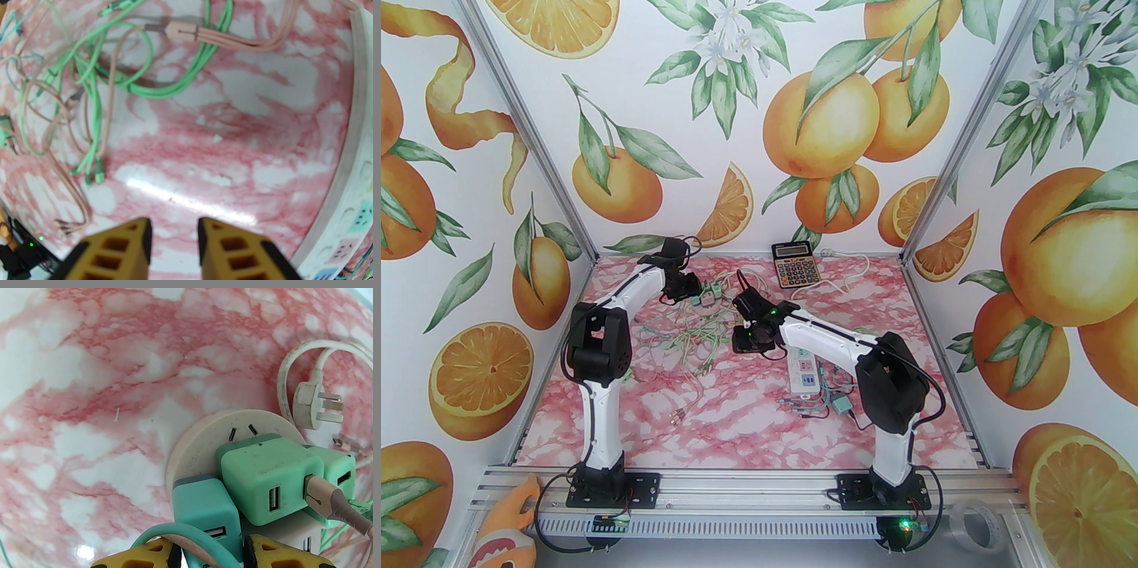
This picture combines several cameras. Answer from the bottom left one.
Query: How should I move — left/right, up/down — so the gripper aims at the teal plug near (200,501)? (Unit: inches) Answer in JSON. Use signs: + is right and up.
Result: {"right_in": 0.0, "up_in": 0.6}
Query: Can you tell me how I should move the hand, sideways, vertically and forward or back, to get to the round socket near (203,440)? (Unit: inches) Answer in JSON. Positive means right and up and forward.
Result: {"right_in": 0.1, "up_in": 0.8, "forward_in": 2.0}
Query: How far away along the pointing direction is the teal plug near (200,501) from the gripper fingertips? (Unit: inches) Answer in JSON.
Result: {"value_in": 0.3}
